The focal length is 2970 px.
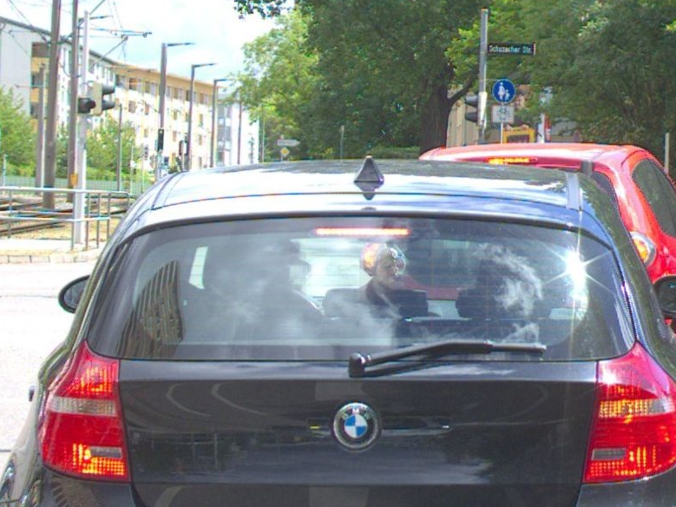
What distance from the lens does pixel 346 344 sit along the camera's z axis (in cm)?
678

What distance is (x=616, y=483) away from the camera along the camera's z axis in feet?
20.5

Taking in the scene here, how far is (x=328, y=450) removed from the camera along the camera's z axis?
6.23 m

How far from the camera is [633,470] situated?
636cm

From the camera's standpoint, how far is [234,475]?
627 centimetres

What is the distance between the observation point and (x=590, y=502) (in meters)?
6.21

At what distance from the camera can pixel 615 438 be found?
6323 millimetres

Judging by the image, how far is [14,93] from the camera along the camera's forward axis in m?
47.8
